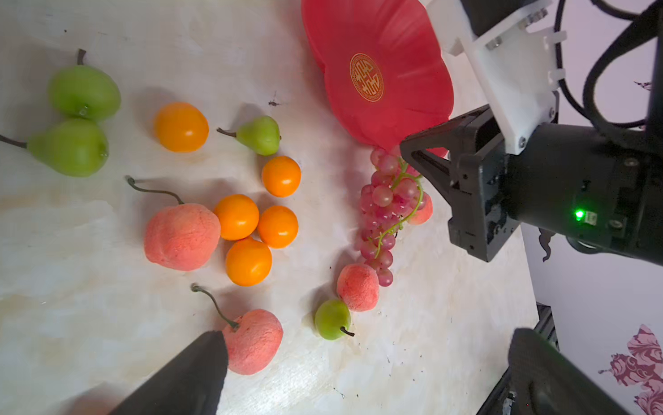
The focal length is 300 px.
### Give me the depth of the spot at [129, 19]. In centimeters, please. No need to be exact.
The spot at [129, 19] lies at roughly 22 cm from the camera.

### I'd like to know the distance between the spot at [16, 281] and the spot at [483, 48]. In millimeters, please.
The straight-line distance between the spot at [16, 281] and the spot at [483, 48] is 271 mm.

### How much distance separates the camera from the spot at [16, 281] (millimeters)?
The depth of the spot at [16, 281] is 183 mm.

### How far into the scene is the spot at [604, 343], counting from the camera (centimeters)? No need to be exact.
The spot at [604, 343] lies at roughly 61 cm from the camera.

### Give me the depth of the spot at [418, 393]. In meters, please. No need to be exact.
The camera is separated from the spot at [418, 393] by 0.37 m.

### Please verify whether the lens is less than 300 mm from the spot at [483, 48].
Yes

